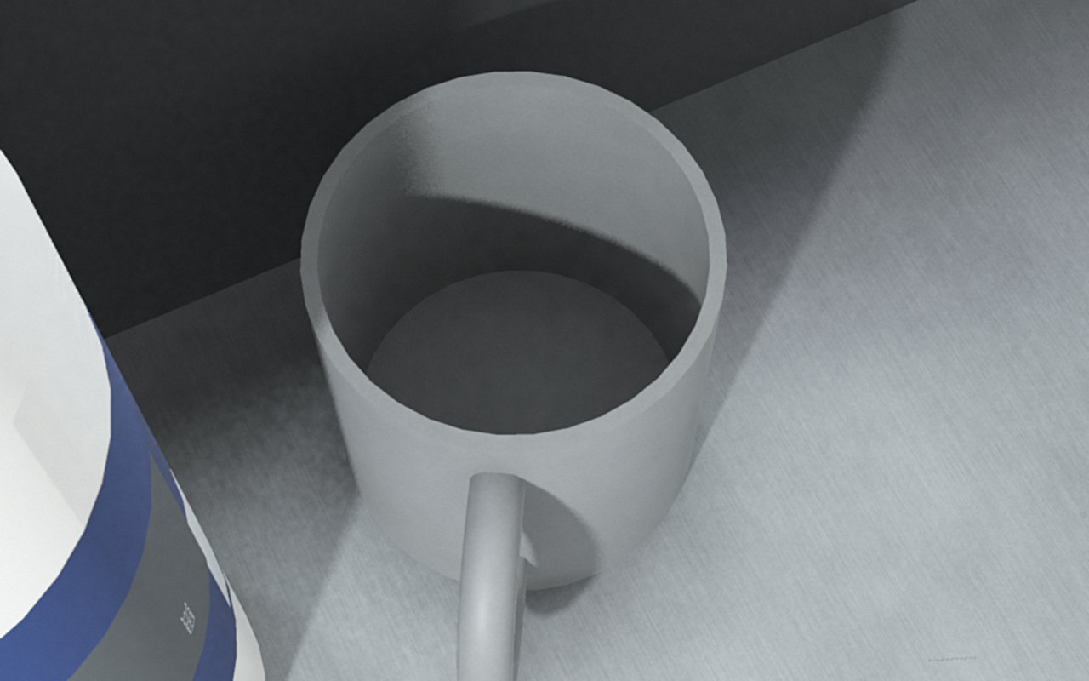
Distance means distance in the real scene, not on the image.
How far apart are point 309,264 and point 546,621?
0.330 ft

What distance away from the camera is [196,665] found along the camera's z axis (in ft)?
1.023

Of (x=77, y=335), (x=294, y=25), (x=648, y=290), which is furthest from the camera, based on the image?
(x=648, y=290)

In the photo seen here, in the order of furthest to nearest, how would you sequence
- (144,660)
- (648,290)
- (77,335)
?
(648,290) → (144,660) → (77,335)

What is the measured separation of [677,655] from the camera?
1.265ft

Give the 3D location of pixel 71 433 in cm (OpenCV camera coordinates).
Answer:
(-5.7, 1.1, 22.6)

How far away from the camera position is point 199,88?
13.80 inches

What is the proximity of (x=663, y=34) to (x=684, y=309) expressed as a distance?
70 mm

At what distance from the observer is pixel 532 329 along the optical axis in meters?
0.412

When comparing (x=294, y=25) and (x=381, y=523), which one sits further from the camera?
(x=381, y=523)

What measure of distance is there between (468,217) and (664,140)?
0.063 meters

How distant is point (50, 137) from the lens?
1.125ft

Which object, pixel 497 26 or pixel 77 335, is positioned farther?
pixel 497 26

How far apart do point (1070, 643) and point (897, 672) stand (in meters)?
0.037

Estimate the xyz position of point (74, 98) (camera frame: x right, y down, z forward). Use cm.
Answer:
(-8.5, -4.4, 33.6)

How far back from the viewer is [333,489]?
1.315 ft

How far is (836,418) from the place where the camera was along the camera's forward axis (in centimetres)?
40.7

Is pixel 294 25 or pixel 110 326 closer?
pixel 294 25

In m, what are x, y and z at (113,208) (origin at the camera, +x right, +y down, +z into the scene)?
(-0.086, -0.026, 0.372)

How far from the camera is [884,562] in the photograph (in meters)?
0.394

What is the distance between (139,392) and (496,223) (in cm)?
8.8

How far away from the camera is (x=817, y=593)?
0.391m

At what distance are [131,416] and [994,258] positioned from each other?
229 mm
